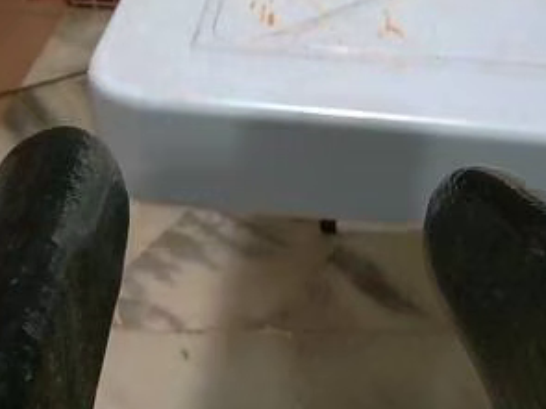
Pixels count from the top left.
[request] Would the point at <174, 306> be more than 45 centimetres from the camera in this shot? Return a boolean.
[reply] true
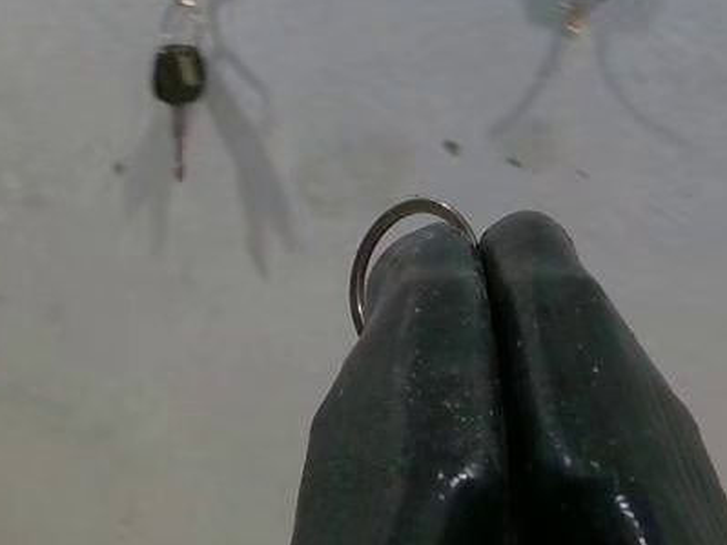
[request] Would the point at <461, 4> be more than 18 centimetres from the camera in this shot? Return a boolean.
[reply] true
